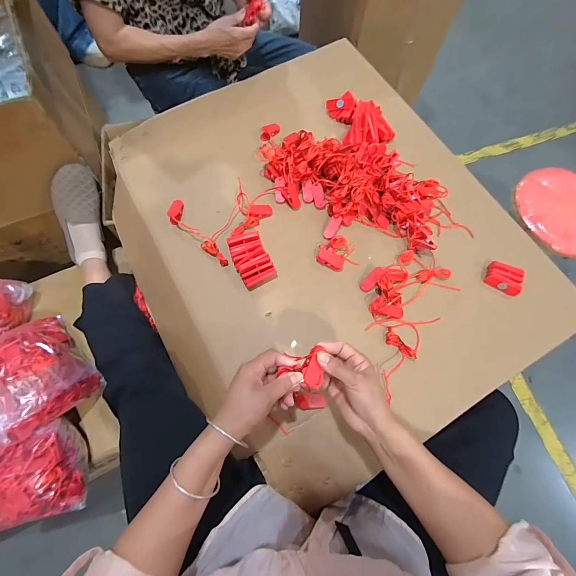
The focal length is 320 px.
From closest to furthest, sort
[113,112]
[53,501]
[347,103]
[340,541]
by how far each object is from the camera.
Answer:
1. [340,541]
2. [53,501]
3. [347,103]
4. [113,112]

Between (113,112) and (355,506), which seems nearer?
(355,506)

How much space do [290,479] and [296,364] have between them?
0.208m

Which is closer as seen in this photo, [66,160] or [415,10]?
[66,160]

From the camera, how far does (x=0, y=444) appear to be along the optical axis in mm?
545

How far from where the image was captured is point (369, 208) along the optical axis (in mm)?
603

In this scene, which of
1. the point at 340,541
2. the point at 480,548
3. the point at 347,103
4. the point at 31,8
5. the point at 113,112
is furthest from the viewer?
the point at 113,112

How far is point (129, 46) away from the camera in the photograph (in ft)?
2.191

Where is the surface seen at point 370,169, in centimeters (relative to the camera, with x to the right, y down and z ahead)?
(15.7, -22.6, 60.2)

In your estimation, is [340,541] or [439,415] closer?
[340,541]

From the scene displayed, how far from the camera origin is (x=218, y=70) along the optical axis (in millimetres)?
836

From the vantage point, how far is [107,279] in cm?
67.8

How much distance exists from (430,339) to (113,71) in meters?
1.727

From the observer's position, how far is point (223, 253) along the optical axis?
0.584 metres

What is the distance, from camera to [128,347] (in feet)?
1.814

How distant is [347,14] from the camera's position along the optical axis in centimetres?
82.1

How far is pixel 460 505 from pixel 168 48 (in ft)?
3.140

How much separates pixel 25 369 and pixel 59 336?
12.5 cm

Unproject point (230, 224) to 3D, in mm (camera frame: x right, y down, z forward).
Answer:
(-109, -122, 603)

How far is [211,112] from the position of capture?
675 mm

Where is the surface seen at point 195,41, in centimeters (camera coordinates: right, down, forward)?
(-20.3, -54.3, 69.4)

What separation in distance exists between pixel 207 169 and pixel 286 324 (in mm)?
355

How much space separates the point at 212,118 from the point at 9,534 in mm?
1144
